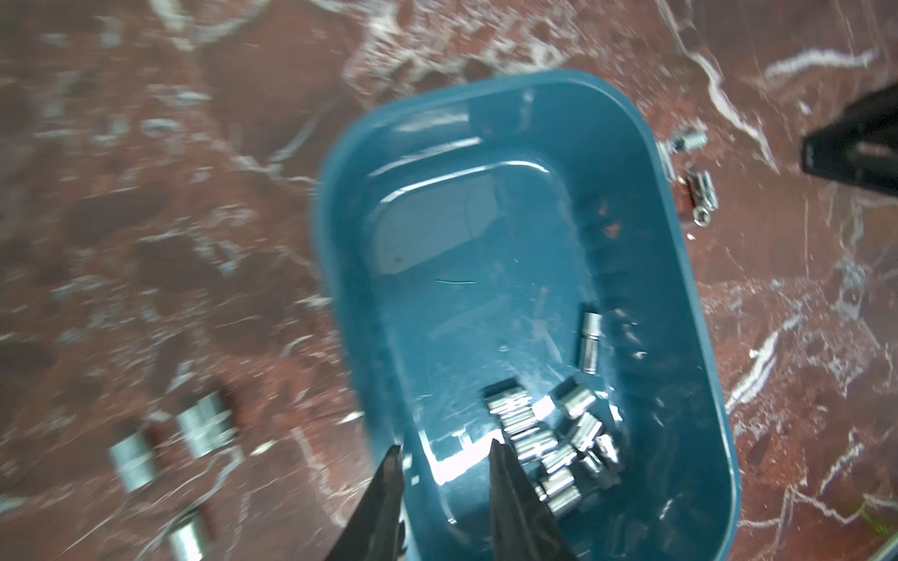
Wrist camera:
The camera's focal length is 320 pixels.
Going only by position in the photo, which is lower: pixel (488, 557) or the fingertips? pixel (488, 557)
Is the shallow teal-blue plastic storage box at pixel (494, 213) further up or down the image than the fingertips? up
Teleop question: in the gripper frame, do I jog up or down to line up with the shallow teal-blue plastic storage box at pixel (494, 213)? up
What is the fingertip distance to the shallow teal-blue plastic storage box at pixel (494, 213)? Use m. 0.144
